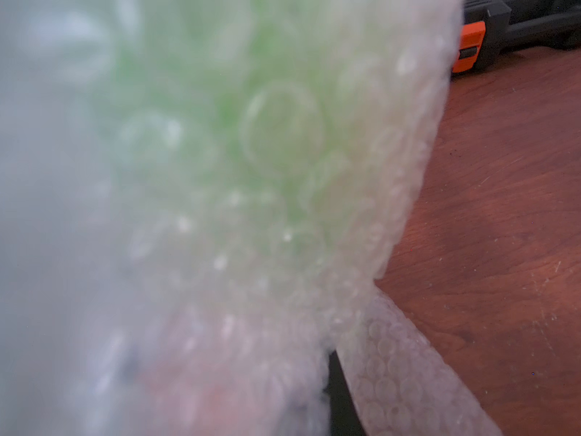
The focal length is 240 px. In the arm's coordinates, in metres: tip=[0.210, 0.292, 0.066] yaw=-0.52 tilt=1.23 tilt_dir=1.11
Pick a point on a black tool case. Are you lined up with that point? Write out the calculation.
Black tool case: at (503, 24)
Spot straight below the gripper: (334, 383)
Offset right in the picture ≈ 0.229 m
Offset up in the picture ≈ 0.345 m
Picture right, in the arm's axes = (cos(yaw), sin(yaw)) = (cos(-0.52), sin(-0.52)) = (0.868, -0.497)
Picture up, in the arm's axes = (-sin(yaw), cos(yaw)) = (0.497, 0.868)
Move = offset right × picture right + offset up × picture up = 0.229 × (0.868, -0.497) + 0.345 × (0.497, 0.868) = (0.370, 0.186) m
Target = tip + move = (0.210, 0.292) + (0.370, 0.186) = (0.580, 0.478) m
Length of the move = √(0.370² + 0.186²) = 0.414 m
Lined up (within 0.02 m)? 0.414 ≥ 0.02, so no
